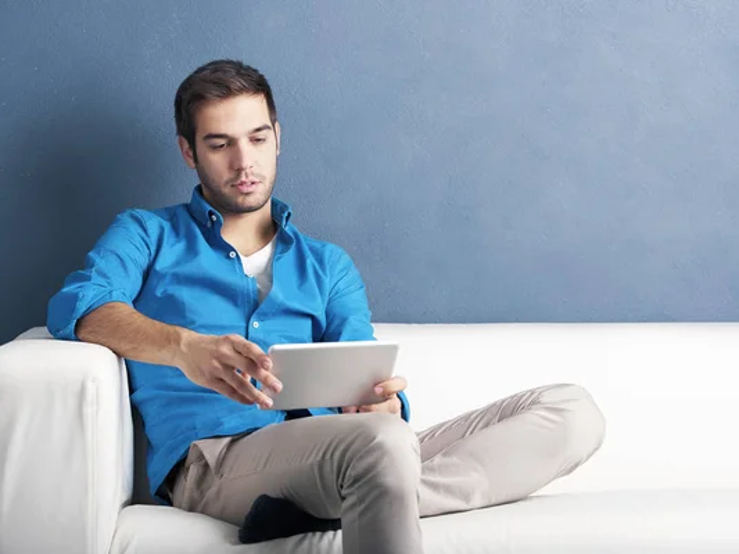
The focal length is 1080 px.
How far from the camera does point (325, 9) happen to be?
273 cm

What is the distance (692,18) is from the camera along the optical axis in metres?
2.82

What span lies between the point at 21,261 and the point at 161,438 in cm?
80

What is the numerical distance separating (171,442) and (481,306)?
1.02m

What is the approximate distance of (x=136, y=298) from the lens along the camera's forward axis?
2265mm

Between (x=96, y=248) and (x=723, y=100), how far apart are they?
5.50 feet

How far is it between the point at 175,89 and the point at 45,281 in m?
0.58

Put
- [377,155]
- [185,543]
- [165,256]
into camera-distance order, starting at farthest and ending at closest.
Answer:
[377,155]
[165,256]
[185,543]

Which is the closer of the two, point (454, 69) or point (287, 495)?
point (287, 495)

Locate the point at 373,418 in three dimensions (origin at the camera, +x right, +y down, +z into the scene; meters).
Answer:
(0.01, 0.24, 1.80)

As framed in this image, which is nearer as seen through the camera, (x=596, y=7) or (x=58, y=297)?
(x=58, y=297)

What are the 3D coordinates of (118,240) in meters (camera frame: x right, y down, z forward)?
(-0.52, -0.08, 2.23)

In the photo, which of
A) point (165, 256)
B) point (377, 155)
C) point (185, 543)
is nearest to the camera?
point (185, 543)

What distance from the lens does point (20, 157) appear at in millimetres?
2658

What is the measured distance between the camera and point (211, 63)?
242 cm

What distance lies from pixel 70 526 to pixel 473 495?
709 millimetres

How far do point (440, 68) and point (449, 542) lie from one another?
1365mm

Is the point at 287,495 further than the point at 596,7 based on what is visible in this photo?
No

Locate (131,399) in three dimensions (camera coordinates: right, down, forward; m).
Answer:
(-0.49, 0.25, 2.22)

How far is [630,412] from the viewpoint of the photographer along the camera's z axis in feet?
8.31

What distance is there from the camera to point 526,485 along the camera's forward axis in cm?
202

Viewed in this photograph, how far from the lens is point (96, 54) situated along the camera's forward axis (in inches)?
105

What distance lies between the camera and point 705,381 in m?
2.57
